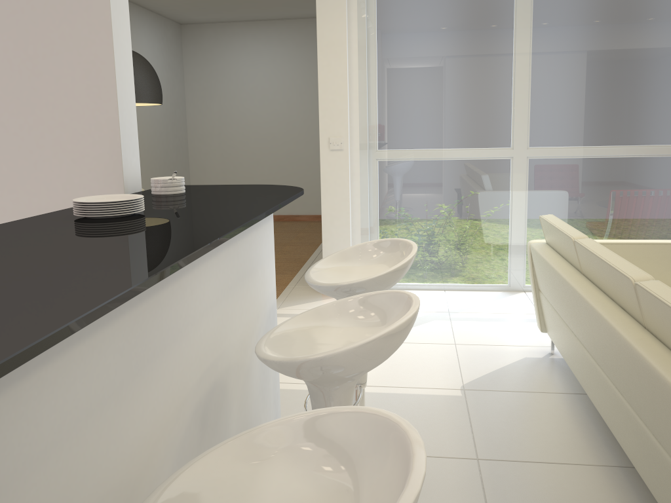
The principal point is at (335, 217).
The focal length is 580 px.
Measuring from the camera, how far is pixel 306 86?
9172 mm

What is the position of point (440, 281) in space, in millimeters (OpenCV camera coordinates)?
(955, 587, 5265)

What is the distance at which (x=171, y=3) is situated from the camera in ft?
25.6

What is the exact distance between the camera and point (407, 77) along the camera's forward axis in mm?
5033

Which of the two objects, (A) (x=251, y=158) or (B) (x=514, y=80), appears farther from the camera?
(A) (x=251, y=158)

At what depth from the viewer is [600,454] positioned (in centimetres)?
259

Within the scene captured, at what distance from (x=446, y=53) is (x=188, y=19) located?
5.41 m

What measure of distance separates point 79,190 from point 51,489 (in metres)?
1.74

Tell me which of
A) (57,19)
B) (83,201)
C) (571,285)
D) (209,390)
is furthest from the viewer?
(571,285)

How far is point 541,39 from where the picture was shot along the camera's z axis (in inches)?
191

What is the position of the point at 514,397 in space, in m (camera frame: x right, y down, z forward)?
(0.97, 0.98, 3.16)

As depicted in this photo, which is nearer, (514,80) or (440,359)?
(440,359)

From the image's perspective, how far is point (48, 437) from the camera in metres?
0.91

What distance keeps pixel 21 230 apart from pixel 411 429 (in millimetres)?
1209

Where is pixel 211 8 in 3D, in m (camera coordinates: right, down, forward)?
(-1.74, -2.94, 8.16)

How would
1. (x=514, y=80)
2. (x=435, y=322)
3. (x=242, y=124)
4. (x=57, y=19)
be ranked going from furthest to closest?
(x=242, y=124), (x=514, y=80), (x=435, y=322), (x=57, y=19)

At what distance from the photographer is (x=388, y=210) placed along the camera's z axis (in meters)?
5.23

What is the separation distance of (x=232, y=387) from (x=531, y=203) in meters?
3.87

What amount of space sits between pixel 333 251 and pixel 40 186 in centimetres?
302

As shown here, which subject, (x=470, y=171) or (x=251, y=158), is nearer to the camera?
(x=470, y=171)

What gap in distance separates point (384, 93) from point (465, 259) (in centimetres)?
164

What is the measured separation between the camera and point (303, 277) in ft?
19.2

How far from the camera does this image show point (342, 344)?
156cm
